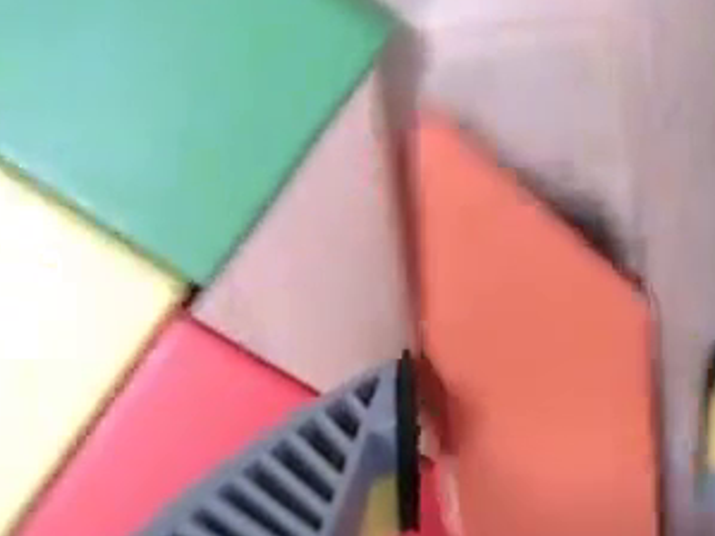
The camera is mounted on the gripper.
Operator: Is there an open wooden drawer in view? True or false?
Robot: False.
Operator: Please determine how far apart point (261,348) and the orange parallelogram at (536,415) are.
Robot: About 3.2 centimetres.
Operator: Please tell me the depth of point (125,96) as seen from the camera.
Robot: It's about 11.4 centimetres away.
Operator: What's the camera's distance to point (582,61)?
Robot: 11.5 centimetres or so.
